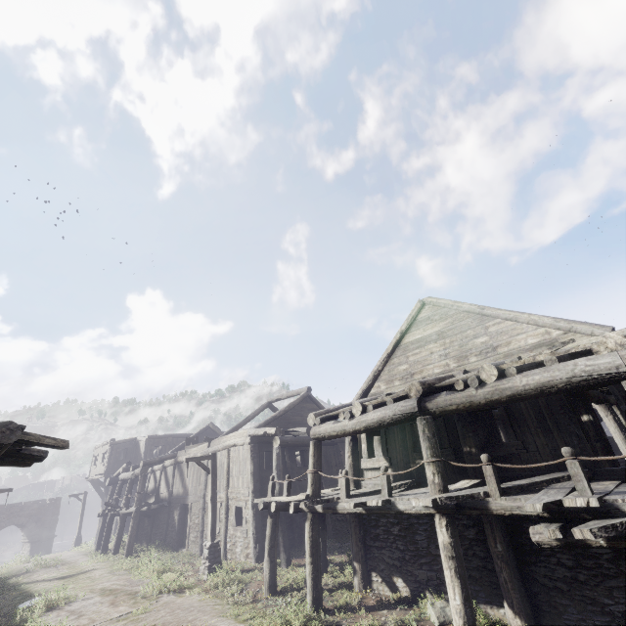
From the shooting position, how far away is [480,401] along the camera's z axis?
7.27 metres

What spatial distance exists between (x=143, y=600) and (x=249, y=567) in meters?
4.24

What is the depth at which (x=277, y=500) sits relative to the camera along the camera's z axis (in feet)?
36.4

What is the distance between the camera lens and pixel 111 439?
30.2 meters

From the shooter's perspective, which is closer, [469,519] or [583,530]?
[583,530]

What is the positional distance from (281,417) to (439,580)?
39.7 feet

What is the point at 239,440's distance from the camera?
1777 cm

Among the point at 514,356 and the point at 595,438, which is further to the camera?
the point at 595,438

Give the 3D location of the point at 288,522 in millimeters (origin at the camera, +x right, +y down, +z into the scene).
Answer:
(-1299, 10924, 16297)

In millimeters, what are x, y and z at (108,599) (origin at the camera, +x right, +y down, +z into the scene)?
(-7621, 10640, 11641)

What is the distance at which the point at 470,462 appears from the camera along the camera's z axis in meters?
8.59

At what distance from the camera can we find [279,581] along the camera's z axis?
11.7 meters

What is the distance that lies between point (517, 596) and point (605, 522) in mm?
3817

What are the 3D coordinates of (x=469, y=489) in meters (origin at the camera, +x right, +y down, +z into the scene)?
(3.50, 3.94, 6.98)

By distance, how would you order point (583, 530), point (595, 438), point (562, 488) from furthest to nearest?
1. point (595, 438)
2. point (562, 488)
3. point (583, 530)

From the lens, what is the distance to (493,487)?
655 cm

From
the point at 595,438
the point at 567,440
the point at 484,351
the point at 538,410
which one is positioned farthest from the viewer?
the point at 595,438

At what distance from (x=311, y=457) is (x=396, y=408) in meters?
3.91

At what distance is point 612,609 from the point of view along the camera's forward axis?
6.33 m

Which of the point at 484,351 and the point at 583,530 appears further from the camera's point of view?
the point at 484,351

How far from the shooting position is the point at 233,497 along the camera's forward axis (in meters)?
16.7

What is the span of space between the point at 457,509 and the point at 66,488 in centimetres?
8961

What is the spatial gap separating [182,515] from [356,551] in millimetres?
14492
